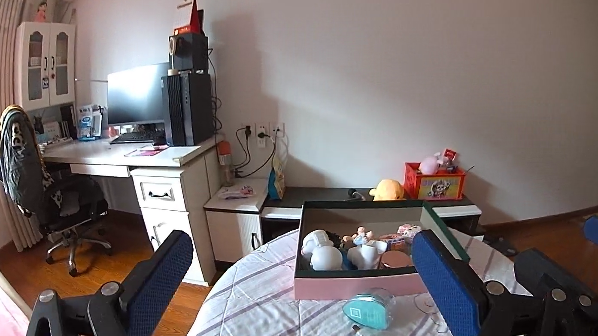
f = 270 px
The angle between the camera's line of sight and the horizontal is 19 deg.
